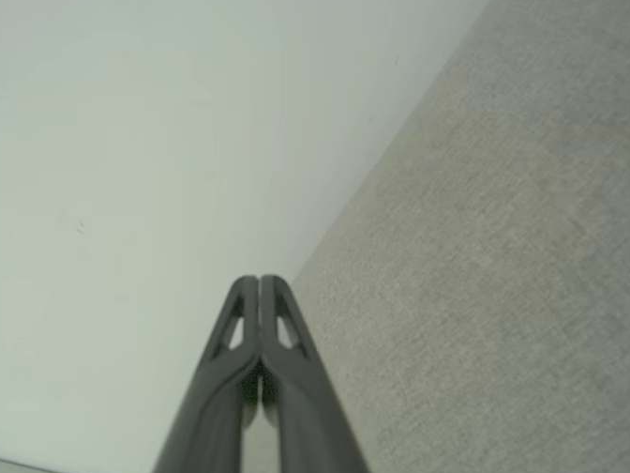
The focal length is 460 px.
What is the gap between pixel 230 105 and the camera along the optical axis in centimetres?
56.3

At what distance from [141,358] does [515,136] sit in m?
0.688

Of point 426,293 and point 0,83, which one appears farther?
point 0,83

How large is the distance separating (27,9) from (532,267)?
554mm

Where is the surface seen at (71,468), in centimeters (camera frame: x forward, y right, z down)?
(88.2, -51.1, 49.0)

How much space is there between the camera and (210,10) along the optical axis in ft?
1.672

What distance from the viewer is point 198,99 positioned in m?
0.554

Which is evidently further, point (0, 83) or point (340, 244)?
point (0, 83)

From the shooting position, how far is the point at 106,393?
2.567ft

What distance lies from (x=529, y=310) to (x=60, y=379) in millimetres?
801

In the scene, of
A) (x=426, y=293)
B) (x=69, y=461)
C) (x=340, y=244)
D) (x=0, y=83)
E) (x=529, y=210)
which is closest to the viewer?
(x=529, y=210)

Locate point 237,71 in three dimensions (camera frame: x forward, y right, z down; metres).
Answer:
(0.546, -0.092, -0.194)

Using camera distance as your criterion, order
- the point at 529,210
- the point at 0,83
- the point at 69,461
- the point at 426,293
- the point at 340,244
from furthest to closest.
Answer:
the point at 69,461
the point at 0,83
the point at 340,244
the point at 426,293
the point at 529,210

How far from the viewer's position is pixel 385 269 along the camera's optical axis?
0.308 m

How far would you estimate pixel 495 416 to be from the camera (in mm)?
191

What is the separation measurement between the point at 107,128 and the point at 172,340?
0.362 meters

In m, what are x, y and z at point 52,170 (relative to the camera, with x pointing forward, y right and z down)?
(0.567, -0.343, -0.088)

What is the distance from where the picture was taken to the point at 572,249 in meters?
0.195

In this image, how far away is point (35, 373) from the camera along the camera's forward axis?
0.736 m

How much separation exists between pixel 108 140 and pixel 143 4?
0.165 meters

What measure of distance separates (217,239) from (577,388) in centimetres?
53.9

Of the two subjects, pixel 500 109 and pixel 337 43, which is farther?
pixel 337 43

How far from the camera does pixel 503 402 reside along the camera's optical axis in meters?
0.191
